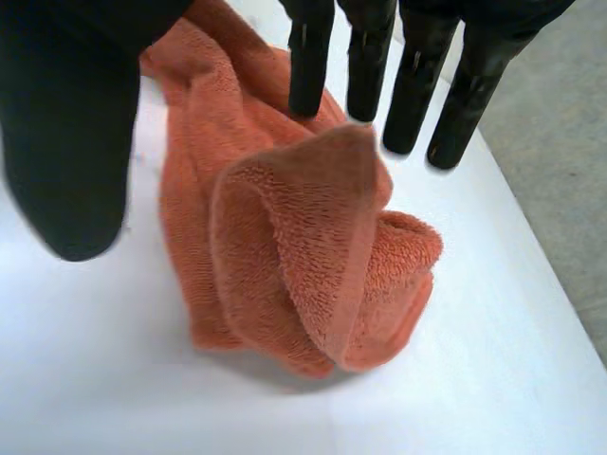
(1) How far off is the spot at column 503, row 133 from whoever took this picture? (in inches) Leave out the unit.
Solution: 30.3
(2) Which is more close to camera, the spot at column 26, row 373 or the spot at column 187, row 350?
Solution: spot at column 26, row 373
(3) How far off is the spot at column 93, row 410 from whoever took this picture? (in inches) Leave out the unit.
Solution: 6.8
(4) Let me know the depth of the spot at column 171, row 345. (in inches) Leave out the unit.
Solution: 8.1
